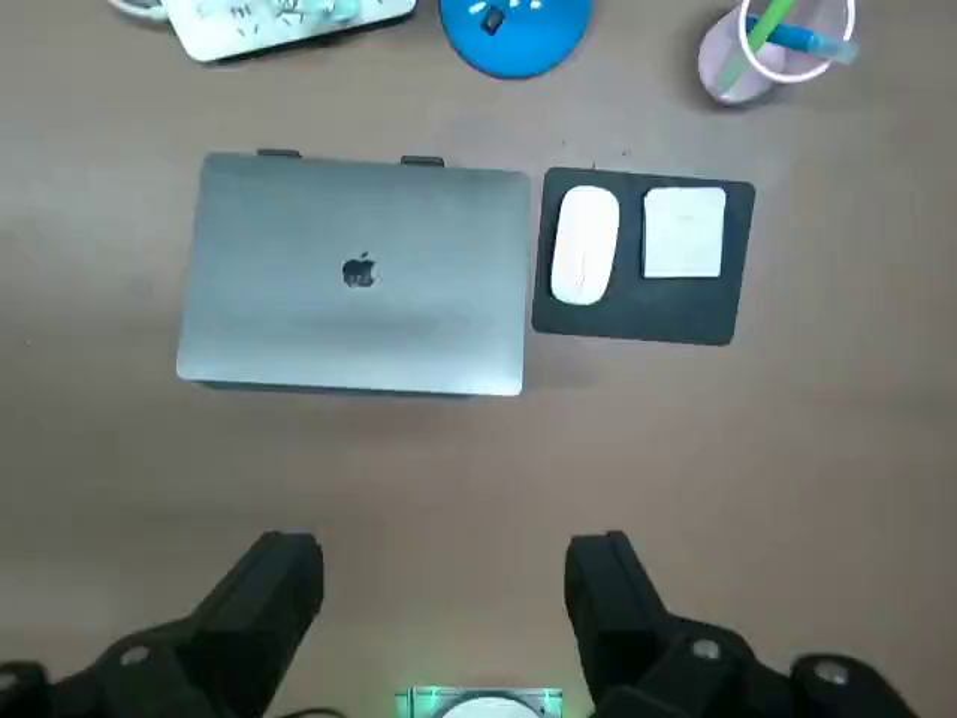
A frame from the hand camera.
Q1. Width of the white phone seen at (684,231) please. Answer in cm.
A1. Approximately 7.7 centimetres.

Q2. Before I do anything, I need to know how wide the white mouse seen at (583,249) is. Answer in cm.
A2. Approximately 5.7 centimetres.

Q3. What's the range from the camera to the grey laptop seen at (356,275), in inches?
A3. Approximately 20.5 inches.

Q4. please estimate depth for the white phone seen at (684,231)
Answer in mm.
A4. Approximately 559 millimetres.

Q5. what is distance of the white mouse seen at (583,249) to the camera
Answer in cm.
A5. Approximately 55.4 centimetres.

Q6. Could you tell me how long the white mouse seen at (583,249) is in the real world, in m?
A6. Approximately 0.112 metres.

